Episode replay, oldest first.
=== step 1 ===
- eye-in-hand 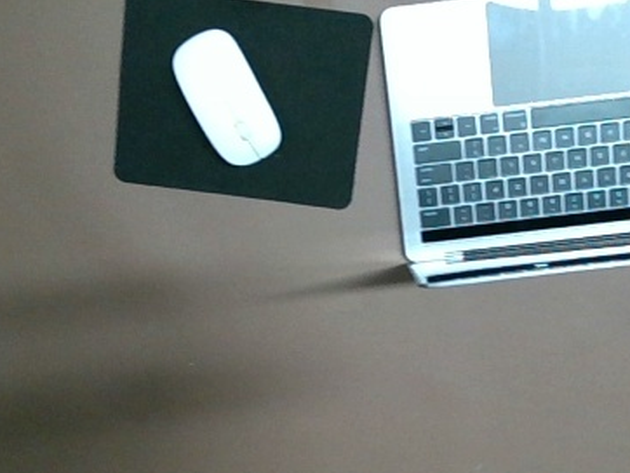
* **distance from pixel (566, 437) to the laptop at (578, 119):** 28.4 cm.
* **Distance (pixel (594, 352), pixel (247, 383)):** 31.1 cm.
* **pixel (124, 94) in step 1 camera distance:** 57.7 cm.
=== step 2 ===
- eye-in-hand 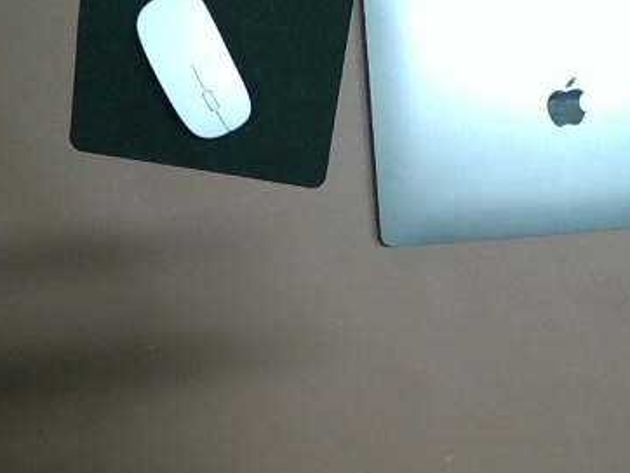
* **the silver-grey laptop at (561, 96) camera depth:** 52.4 cm.
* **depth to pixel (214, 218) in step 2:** 55.6 cm.
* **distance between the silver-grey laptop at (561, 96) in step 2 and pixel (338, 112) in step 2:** 17.6 cm.
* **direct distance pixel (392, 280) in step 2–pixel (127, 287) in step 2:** 22.1 cm.
